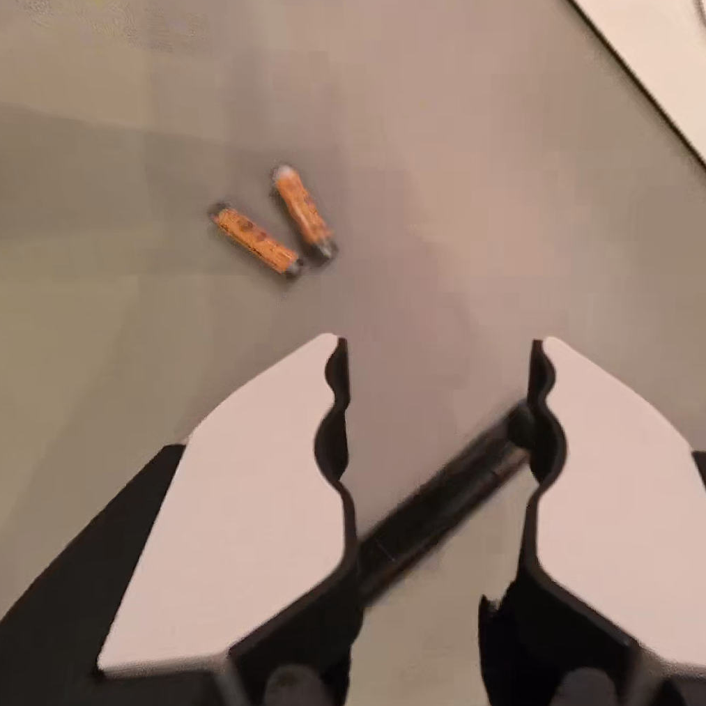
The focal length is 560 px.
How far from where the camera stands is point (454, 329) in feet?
0.750

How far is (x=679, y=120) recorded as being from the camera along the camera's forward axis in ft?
0.774

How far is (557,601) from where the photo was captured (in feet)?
0.209

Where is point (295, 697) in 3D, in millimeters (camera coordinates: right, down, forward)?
(-5, 36, 58)

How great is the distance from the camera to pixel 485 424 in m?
0.215

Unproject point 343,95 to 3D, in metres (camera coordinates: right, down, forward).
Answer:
(0.001, -0.117, 0.268)

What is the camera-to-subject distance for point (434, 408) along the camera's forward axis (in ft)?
0.724

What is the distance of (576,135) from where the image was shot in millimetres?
246

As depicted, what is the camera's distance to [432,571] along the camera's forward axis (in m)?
0.203

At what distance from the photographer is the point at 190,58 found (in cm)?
28.4

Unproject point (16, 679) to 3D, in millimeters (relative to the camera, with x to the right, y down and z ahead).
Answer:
(-34, 35, 64)

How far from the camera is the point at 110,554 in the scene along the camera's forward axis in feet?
0.257
